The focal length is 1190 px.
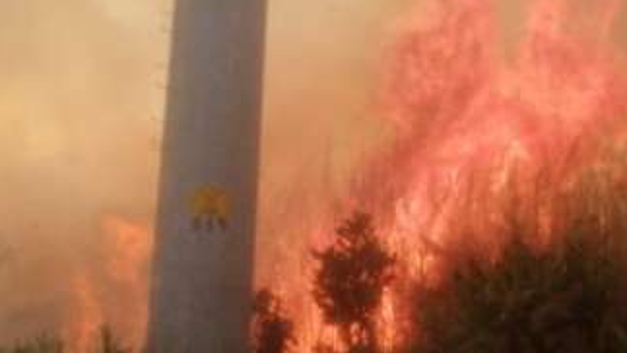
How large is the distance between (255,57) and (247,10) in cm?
70

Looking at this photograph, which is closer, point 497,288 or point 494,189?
point 497,288

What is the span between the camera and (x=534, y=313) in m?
18.9

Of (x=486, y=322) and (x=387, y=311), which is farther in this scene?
(x=387, y=311)

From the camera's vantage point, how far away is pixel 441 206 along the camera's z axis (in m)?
28.2

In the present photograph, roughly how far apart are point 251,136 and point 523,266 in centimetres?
506

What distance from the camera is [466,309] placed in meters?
19.7

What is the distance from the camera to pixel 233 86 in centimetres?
1795

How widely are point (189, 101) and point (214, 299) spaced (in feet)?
9.54

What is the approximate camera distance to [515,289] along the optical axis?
62.9ft

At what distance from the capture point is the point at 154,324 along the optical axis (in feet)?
57.5

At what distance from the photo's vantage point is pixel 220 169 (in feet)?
58.1

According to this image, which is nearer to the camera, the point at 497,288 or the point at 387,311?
the point at 497,288

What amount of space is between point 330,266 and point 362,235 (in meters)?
0.97

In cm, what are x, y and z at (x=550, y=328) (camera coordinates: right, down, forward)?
(383, 248, 1901)

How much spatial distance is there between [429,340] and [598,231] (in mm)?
4863

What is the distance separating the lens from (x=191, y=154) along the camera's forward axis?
1763 cm

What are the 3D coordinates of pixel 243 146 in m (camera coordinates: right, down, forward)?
(-1.02, -0.44, 17.98)

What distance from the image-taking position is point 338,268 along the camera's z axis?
25.9m

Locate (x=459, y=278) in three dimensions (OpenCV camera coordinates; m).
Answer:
(2.53, 1.78, 20.58)

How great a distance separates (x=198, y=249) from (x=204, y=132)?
1.70 metres
